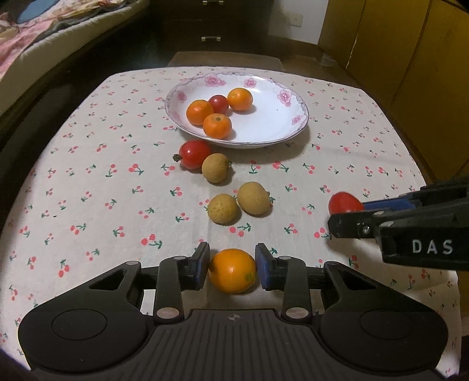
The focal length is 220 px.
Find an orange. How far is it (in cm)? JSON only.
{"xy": [232, 270], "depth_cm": 13.8}
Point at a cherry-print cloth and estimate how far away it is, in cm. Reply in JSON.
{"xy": [102, 182], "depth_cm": 21.0}
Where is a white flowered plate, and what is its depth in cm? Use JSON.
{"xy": [275, 129], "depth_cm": 27.5}
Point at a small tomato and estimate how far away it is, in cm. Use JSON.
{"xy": [218, 103], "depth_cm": 26.6}
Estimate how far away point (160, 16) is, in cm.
72.0
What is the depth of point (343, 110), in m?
0.34
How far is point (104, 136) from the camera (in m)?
0.25
